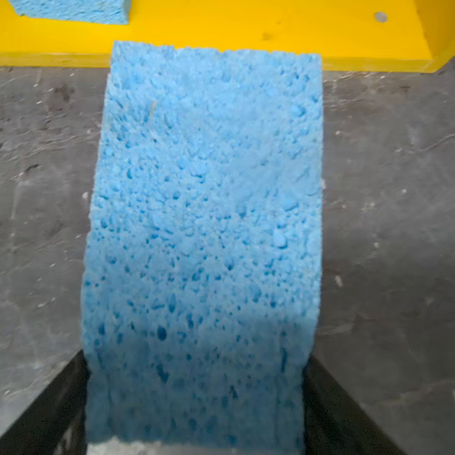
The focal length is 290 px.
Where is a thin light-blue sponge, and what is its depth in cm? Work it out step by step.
Location: (206, 207)
Endpoints: (87, 247), (321, 254)
Span in pixels = √((321 - 87)² + (254 - 247)²) = 234 px
Actual span ≈ 6.9 cm
Depth = focal length · actual span / span in pixels = 290 · 6.9 / 234 = 8.6 cm
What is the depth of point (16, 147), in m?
0.182
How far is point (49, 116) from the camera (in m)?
0.189
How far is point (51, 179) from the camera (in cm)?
17.8
